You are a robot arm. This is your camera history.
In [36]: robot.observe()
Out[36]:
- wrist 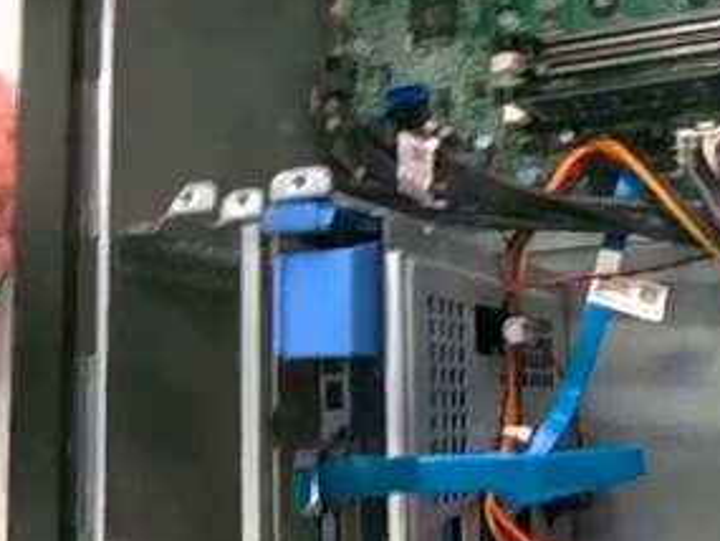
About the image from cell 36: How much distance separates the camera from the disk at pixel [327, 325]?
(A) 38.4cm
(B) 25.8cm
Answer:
B
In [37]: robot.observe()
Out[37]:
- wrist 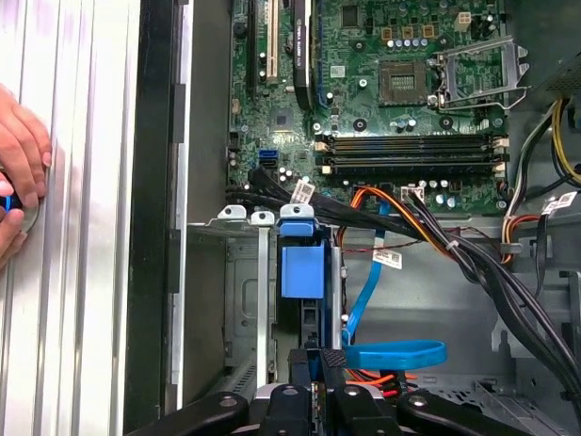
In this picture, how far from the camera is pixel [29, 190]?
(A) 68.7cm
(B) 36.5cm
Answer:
B
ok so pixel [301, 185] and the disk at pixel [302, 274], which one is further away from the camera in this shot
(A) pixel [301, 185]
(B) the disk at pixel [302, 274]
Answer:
A
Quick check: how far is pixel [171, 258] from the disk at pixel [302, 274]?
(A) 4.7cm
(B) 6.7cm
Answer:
B
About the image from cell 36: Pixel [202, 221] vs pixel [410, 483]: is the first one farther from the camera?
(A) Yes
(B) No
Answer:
A
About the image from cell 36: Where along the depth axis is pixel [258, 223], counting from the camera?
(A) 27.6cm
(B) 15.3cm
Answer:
A
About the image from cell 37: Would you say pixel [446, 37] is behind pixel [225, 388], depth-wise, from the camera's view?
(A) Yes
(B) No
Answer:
A
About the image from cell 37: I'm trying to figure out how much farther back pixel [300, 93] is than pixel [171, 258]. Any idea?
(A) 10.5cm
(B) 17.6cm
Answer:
A
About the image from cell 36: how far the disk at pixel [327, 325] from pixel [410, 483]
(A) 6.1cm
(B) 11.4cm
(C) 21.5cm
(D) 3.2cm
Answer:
A
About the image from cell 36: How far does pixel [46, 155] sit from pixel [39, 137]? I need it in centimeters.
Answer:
0.6cm
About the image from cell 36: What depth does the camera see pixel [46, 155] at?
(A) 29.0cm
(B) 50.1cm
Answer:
A
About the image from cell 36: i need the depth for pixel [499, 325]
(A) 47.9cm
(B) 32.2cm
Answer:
B
